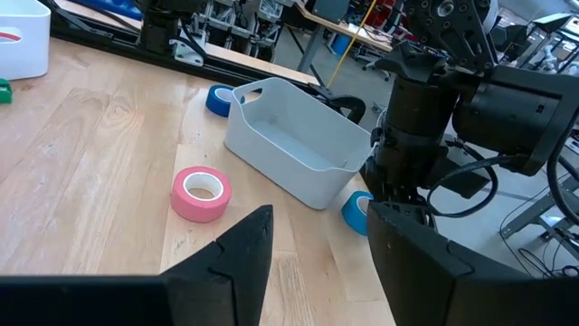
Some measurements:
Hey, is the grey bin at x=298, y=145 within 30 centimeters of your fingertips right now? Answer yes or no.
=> No
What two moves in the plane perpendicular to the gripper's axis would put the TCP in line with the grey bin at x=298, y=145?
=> Right by 0.2 centimeters / down by 8.9 centimeters
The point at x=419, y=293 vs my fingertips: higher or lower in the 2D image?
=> Lower
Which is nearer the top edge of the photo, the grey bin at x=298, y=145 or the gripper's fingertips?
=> The grey bin at x=298, y=145
